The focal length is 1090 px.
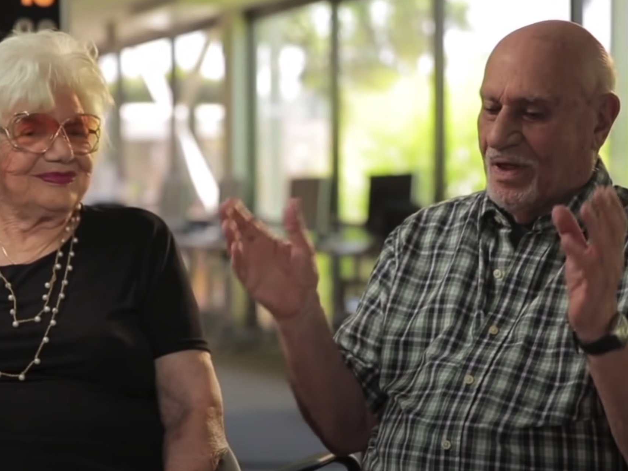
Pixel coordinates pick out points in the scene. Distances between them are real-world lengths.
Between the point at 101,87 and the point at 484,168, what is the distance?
736 mm

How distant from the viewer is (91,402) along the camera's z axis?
75.4 inches

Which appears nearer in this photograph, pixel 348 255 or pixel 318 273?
pixel 318 273

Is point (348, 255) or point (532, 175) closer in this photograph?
point (532, 175)

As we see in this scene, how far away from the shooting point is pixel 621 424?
1582 mm

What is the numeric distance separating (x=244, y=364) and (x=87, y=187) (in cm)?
542

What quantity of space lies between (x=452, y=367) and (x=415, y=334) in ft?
0.33

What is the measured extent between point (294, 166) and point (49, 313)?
7548mm

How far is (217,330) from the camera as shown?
8844 millimetres

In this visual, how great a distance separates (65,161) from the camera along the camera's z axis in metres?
2.00

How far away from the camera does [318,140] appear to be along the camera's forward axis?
29.8 feet

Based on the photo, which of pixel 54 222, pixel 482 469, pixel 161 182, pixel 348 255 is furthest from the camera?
pixel 161 182

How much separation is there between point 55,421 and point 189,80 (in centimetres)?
931

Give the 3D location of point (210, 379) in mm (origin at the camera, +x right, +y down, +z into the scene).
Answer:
(-189, 261, 1980)

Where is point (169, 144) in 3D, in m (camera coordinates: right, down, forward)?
(-1.51, -0.95, 11.37)

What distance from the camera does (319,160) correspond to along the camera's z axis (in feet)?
29.7

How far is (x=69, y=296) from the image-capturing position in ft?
6.52

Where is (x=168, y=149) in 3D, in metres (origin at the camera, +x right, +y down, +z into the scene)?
(-1.52, -0.90, 11.39)

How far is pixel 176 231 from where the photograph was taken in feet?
30.4

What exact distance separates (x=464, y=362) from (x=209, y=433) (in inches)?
18.7

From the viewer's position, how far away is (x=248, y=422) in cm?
534

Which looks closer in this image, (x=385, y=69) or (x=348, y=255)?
(x=348, y=255)

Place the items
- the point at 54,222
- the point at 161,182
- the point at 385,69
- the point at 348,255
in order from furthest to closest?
the point at 161,182 > the point at 385,69 > the point at 348,255 > the point at 54,222
